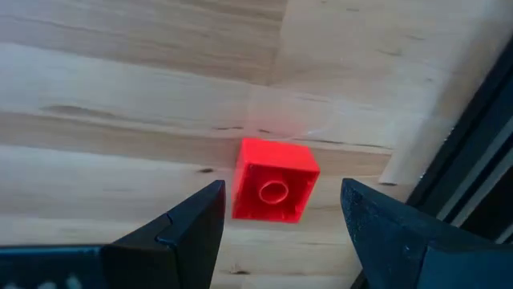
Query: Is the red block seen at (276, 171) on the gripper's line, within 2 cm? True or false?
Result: True.
